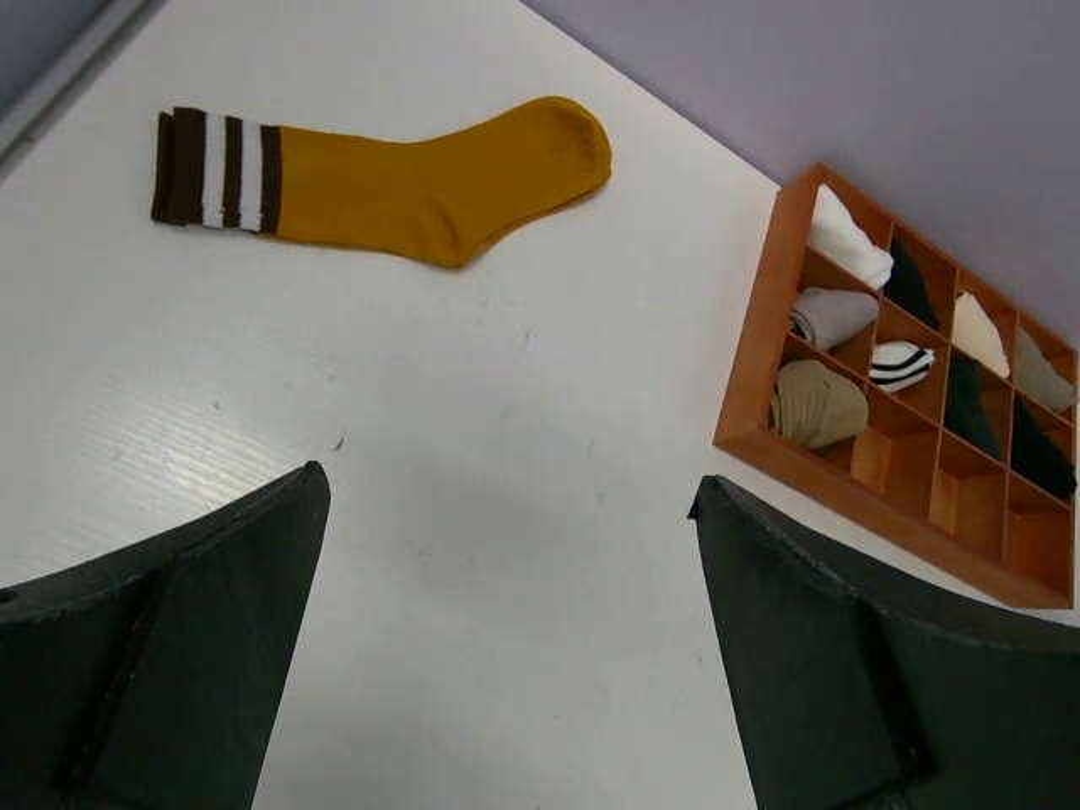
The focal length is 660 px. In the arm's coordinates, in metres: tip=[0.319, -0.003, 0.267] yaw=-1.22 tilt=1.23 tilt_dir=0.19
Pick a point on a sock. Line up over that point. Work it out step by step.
Sock: pixel (436, 201)
Going straight down, the gripper lands at: (339, 567)
Offset right in the image ≈ 0.034 m
Offset up in the image ≈ 0.240 m
Image right, in the arm's axes = (cos(yaw), sin(yaw)) = (cos(-1.22), sin(-1.22)) = (0.344, -0.939)
Image up, in the arm's axes = (-sin(yaw), cos(yaw)) = (0.939, 0.344)
Move = offset right × image right + offset up × image up = 0.034 × (0.344, -0.939) + 0.240 × (0.939, 0.344) = (0.237, 0.051) m
New position = tip + move = (0.319, -0.003) + (0.237, 0.051) = (0.556, 0.048) m
Length of the move = √(0.237² + 0.051²) = 0.242 m
Lined up already (within 0.02 m)? 0.242 ≥ 0.02, so no
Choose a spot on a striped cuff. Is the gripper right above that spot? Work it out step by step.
Striped cuff: pixel (220, 161)
Going straight down, the gripper lands at: (339, 567)
Offset right in the image ≈ -0.097 m
Offset up in the image ≈ 0.228 m
Image right, in the arm's axes = (cos(yaw), sin(yaw)) = (cos(-1.22), sin(-1.22)) = (0.344, -0.939)
Image up, in the arm's axes = (-sin(yaw), cos(yaw)) = (0.939, 0.344)
Move = offset right × image right + offset up × image up = -0.097 × (0.344, -0.939) + 0.228 × (0.939, 0.344) = (0.181, 0.170) m
New position = tip + move = (0.319, -0.003) + (0.181, 0.170) = (0.500, 0.167) m
Length of the move = √(0.181² + 0.170²) = 0.248 m
Lined up (within 0.02 m)? 0.248 ≥ 0.02, so no
